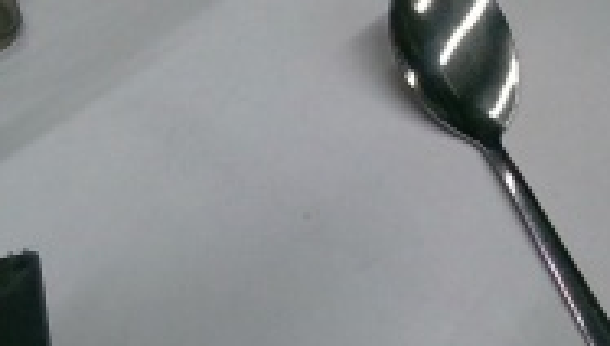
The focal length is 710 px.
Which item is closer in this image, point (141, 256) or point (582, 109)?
point (141, 256)

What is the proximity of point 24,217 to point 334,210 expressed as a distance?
0.229 feet

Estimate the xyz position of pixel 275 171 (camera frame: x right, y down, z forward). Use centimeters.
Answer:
(-0.7, 0.0, 17.3)

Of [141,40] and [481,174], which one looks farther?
[141,40]

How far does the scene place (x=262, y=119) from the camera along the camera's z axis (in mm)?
185

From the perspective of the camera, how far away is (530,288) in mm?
156

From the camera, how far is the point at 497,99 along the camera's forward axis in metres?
0.187

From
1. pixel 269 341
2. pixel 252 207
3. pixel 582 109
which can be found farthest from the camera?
pixel 582 109

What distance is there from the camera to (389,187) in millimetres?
172

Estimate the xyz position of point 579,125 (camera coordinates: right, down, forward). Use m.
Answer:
(0.075, -0.013, 0.192)

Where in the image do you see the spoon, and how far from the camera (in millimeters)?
(552,246), 164 millimeters

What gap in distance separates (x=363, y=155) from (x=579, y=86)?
0.071 m

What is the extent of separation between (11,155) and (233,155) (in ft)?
0.171

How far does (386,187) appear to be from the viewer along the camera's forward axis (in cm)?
17.2

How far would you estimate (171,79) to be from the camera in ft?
0.628

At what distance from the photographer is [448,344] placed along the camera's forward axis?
0.146m

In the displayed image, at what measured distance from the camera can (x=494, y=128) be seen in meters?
0.184
